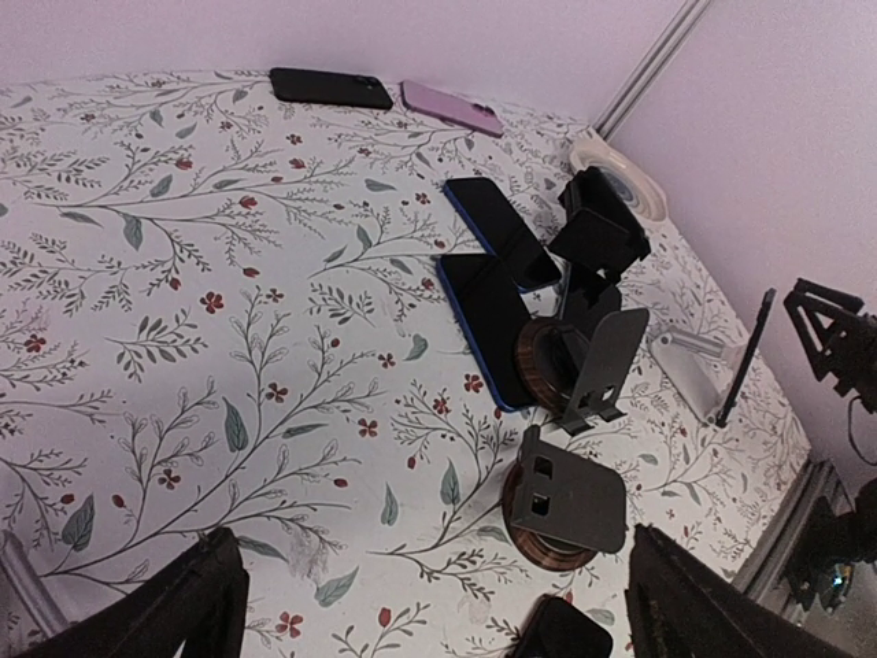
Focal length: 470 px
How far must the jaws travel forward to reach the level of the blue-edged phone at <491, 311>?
11.4 inches
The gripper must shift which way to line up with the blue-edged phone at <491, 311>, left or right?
Right
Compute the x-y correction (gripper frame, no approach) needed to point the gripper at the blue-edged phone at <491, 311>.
Right: 1.8 inches and down: 2.8 inches
